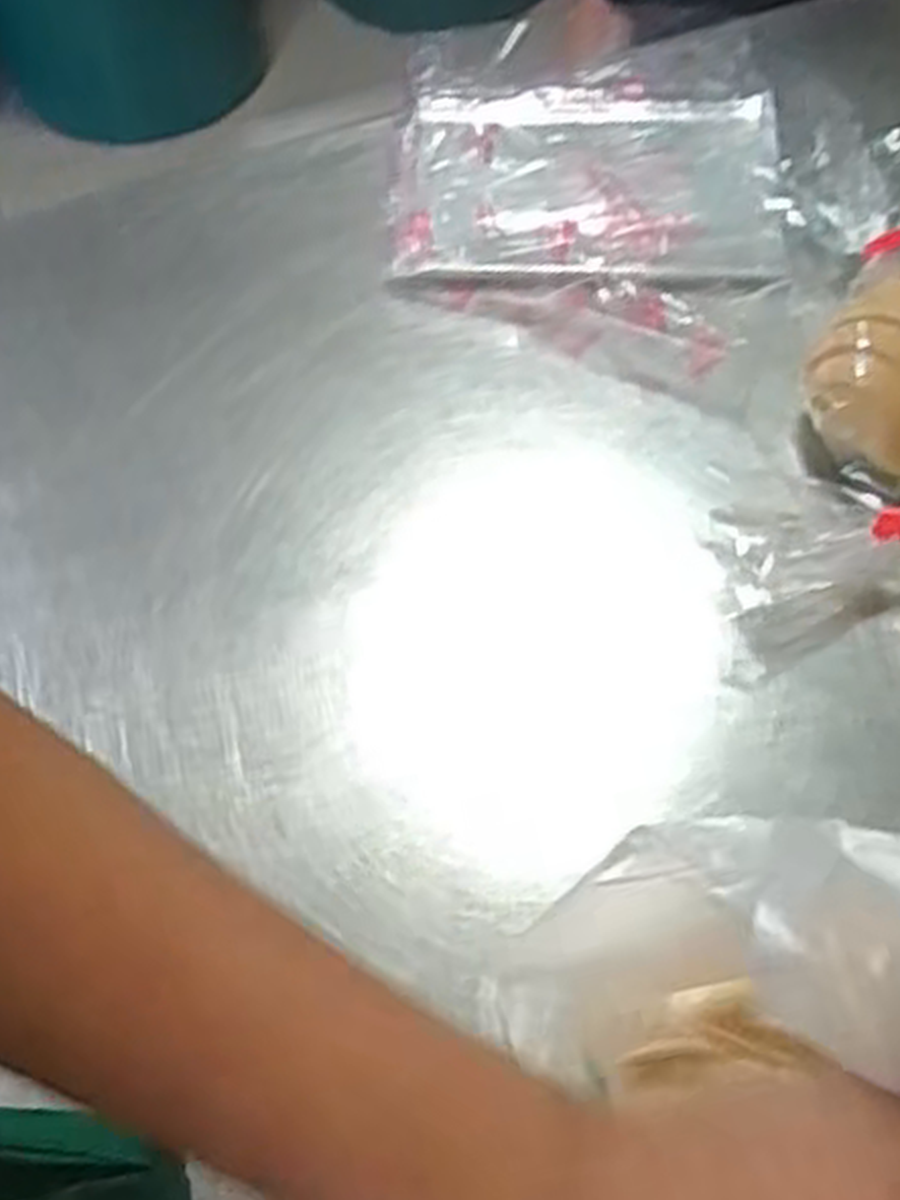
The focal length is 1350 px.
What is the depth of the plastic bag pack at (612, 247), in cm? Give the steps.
Opposite edges: (387, 221), (786, 221)
Physical size ≈ 19.9 cm
Size in pixels = 786 − 387 = 399 px
Distance from the camera = focal length × physical size / size in pixels = 1350 × 19.9 / 399 = 67.3 cm
